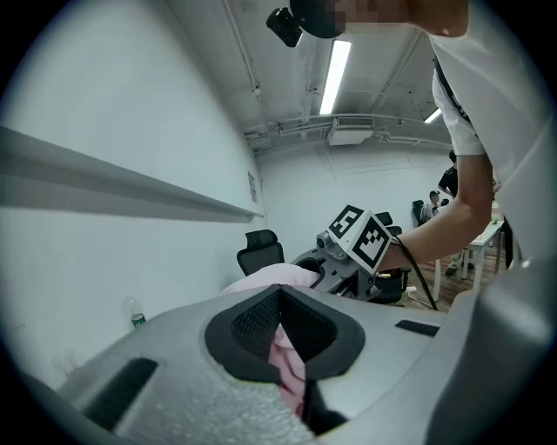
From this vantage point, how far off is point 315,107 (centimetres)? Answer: That's 192.9 centimetres.
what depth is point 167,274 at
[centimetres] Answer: It's 58.6 centimetres away.
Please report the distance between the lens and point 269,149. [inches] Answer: Somewhere near 107.7 inches.
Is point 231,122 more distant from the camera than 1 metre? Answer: yep
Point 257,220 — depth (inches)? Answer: The camera is 95.4 inches from point 257,220.
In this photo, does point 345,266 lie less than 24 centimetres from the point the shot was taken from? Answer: yep
